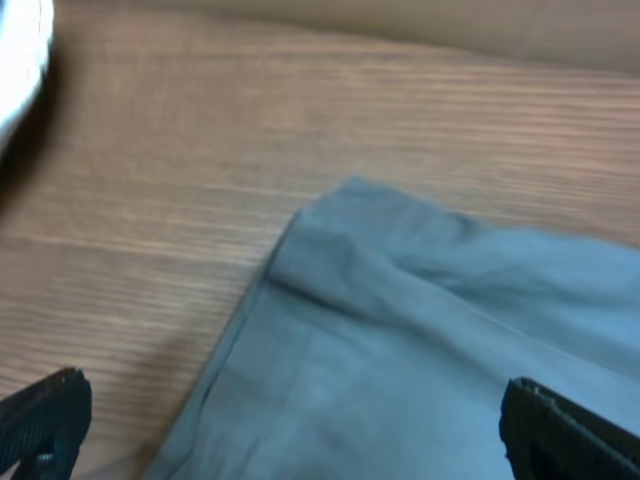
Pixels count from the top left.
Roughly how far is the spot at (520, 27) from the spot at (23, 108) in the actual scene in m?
0.290 meters

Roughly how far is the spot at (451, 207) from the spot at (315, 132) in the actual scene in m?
0.091 meters

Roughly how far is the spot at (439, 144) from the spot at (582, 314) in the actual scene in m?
0.122 meters

